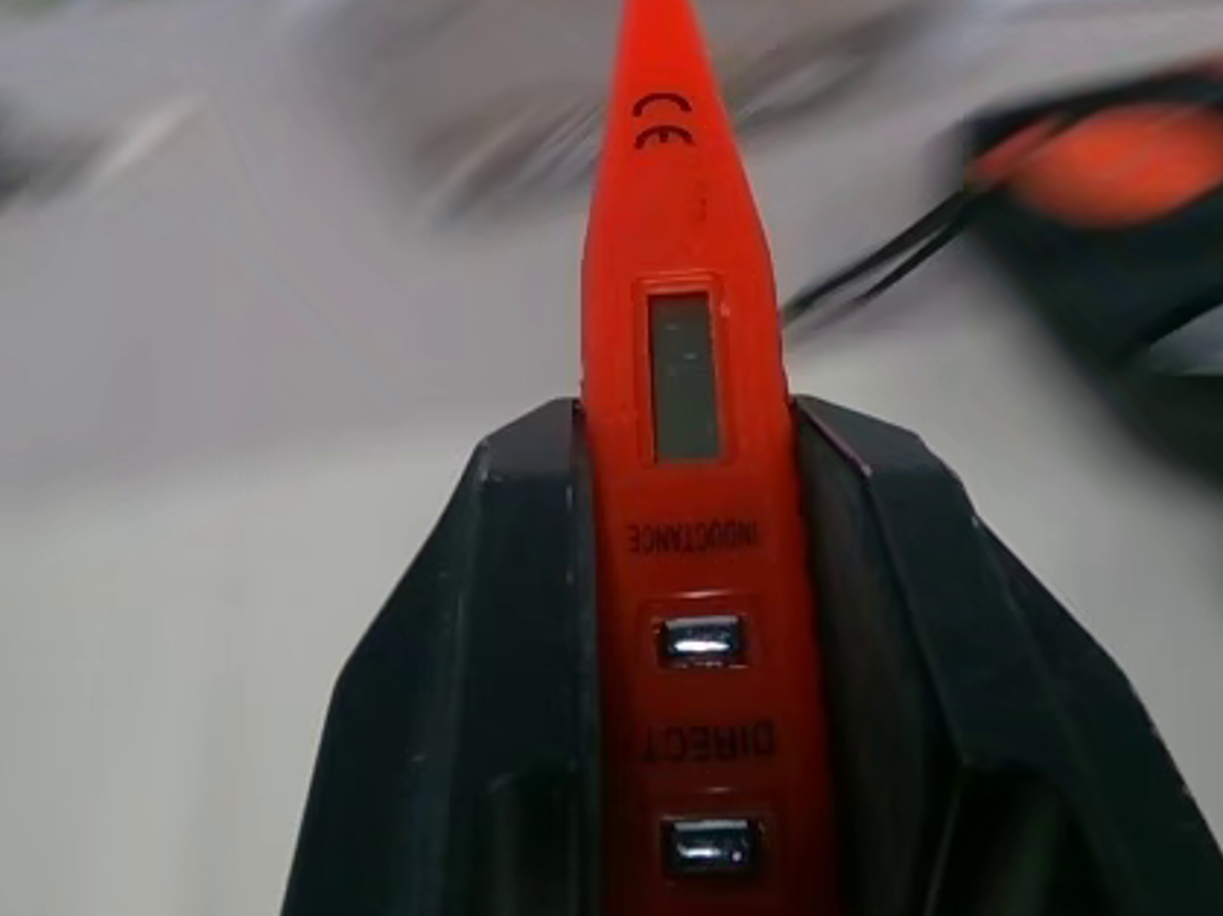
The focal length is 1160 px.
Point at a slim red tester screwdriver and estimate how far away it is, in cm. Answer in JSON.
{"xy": [722, 899], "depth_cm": 7.1}
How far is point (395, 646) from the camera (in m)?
0.067
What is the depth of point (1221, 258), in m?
0.245
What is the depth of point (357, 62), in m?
0.423
